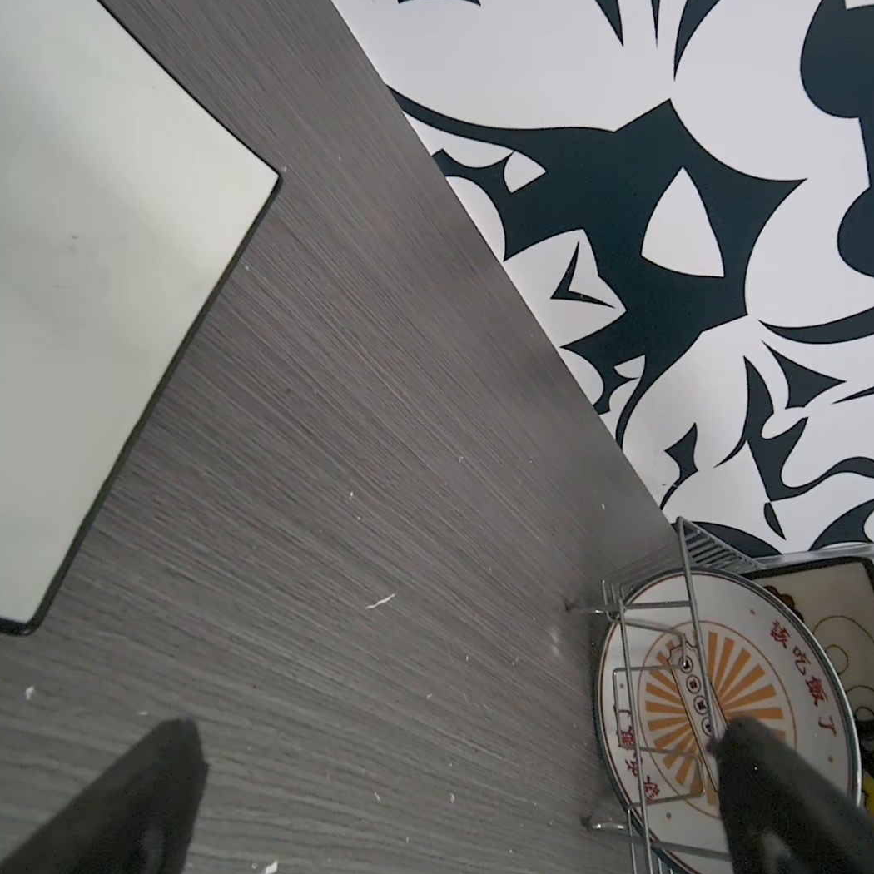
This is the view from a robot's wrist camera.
Along the gripper's pointing direction, the round plate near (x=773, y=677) lies ahead of the fingertips by 20.7 cm.
The TCP must translate sideways to align with the round plate, by 22.2 cm right.
